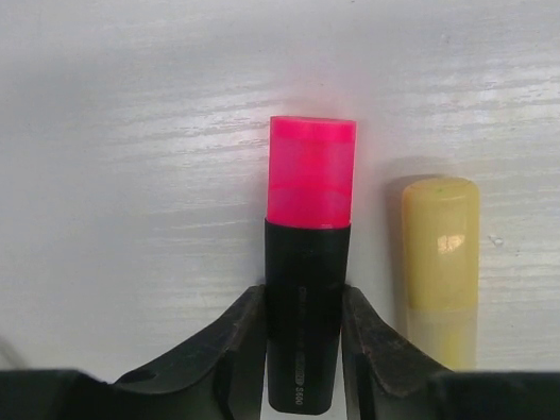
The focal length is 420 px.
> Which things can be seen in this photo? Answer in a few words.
Pink-and-black marker-like item, yellow capped item, gripper fingers, pale surface
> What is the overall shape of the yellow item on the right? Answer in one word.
Cylindrical
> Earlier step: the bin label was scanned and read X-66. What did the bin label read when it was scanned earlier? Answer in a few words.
It read X-66
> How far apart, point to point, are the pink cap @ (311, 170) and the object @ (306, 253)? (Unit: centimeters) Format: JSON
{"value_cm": 2.5}
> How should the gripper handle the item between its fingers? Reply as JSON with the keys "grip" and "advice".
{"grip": "gentle but firm", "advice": "Hold it by the sides of its body and avoid pulling on the end piece."}
